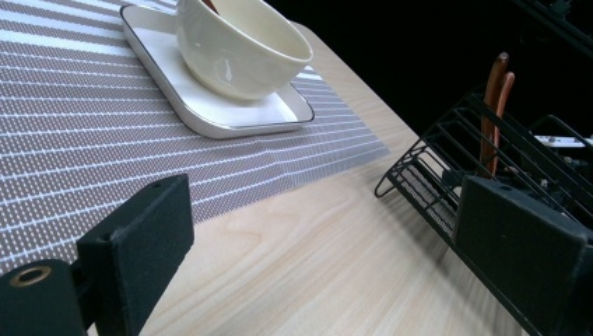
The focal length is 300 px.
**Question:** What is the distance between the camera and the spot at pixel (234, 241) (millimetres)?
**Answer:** 176 millimetres.

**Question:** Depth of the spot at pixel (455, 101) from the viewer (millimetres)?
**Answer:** 1249 millimetres.

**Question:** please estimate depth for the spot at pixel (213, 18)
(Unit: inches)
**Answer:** 8 inches.

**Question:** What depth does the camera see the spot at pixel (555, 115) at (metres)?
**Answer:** 1.06 metres.

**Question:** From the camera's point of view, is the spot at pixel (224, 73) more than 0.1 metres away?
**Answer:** Yes.

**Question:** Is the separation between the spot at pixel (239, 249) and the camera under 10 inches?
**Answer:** Yes.

